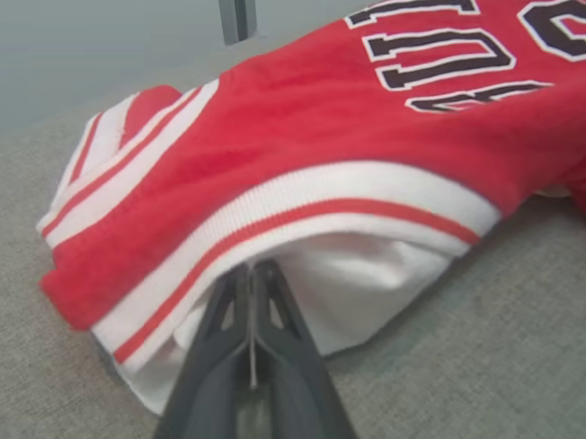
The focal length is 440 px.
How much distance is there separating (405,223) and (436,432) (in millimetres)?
57

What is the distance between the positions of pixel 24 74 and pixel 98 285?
51.6 centimetres

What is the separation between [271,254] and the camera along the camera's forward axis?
106 mm

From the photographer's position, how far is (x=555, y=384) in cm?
12.8

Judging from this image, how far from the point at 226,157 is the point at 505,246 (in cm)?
10.6

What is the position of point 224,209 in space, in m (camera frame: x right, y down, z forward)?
(-0.018, -0.003, 0.115)

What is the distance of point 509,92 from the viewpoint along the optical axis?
0.570 feet

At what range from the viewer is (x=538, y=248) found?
0.17m

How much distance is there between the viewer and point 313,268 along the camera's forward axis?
0.11 m

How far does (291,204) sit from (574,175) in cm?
11.4

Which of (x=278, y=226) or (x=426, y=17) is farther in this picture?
(x=426, y=17)

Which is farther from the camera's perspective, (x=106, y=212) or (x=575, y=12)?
(x=575, y=12)

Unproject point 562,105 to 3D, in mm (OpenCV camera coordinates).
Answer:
(83, -35, 143)

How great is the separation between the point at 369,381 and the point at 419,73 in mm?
119

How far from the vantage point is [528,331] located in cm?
14.1

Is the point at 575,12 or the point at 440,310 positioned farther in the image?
the point at 575,12

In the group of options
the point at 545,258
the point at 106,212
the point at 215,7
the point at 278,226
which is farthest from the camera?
the point at 215,7

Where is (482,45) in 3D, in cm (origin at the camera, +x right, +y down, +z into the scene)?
(7.7, -7.2, 19.0)

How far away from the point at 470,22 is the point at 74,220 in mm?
178

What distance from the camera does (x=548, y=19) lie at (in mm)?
204

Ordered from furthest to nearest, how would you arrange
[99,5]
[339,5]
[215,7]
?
[339,5] > [215,7] > [99,5]

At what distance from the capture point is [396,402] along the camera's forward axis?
4.89 inches

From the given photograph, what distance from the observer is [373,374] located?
5.12 inches
